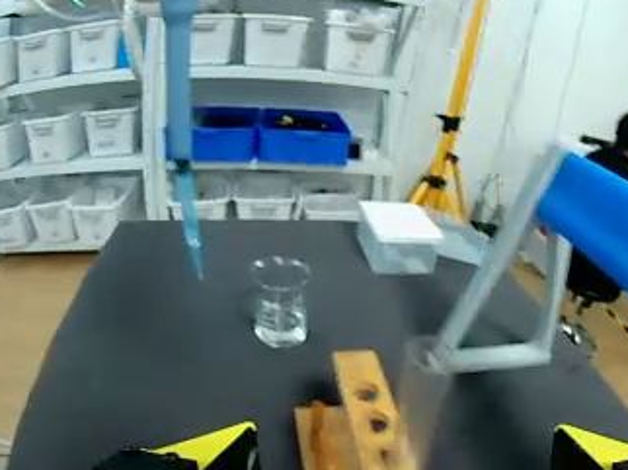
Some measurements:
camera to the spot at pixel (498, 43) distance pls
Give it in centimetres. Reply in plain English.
The depth of the spot at pixel (498, 43) is 217.7 centimetres.
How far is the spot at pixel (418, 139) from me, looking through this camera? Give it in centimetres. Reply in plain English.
The estimated depth of the spot at pixel (418, 139) from the camera is 241.0 centimetres.
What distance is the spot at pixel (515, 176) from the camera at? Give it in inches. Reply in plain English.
The z-distance from the camera to the spot at pixel (515, 176) is 101.6 inches.
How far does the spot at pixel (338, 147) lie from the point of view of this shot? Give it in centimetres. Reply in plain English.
In this image, the depth of the spot at pixel (338, 147) is roughly 181.2 centimetres.
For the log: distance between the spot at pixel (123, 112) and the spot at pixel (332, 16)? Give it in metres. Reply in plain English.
In the real scene, the spot at pixel (123, 112) and the spot at pixel (332, 16) are separated by 1.014 metres, point to point.
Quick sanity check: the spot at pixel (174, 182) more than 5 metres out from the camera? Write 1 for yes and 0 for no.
0
